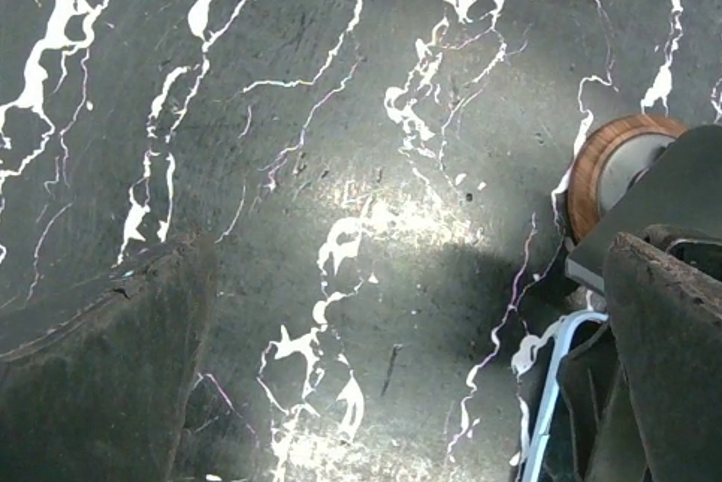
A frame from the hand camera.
- How far away from the fingertips is the stand seen at (694, 193) (centimeters)? A rough figure will do. Just the number.
= 19
